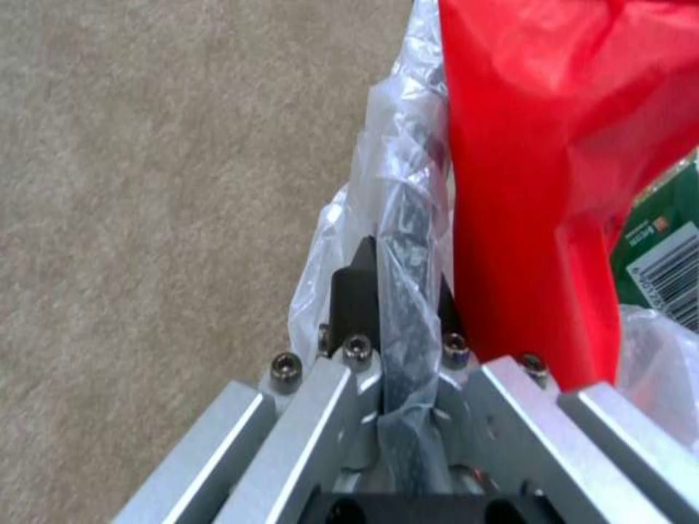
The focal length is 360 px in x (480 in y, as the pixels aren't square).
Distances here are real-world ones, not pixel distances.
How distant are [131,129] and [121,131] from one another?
0.034 ft

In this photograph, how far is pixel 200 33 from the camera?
1.474 ft

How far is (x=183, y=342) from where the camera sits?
33.1 centimetres

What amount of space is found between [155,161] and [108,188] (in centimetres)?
4.9

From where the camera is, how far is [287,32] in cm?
47.8

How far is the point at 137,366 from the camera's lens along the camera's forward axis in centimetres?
31.7

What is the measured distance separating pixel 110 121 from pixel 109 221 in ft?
0.309

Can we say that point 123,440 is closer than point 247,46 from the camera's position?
Yes

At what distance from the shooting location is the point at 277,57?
46.1 cm

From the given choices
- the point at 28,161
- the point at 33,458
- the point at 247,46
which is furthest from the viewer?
the point at 247,46

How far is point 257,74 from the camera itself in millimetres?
446

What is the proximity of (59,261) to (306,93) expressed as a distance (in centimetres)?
29.7

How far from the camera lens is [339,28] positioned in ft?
1.635

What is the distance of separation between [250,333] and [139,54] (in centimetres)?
29.4

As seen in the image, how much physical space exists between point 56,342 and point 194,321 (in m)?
0.115

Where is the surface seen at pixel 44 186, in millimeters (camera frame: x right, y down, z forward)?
(-305, -59, 352)

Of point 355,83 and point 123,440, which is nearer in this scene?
point 123,440

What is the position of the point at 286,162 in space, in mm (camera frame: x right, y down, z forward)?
(-73, -89, 414)

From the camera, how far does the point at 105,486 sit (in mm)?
285

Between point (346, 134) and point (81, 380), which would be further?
point (346, 134)

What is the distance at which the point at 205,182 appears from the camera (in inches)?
15.23

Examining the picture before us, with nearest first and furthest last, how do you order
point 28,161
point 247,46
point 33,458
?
point 33,458 < point 28,161 < point 247,46

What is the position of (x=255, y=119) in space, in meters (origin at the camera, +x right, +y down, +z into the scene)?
(-0.112, -0.130, 0.424)
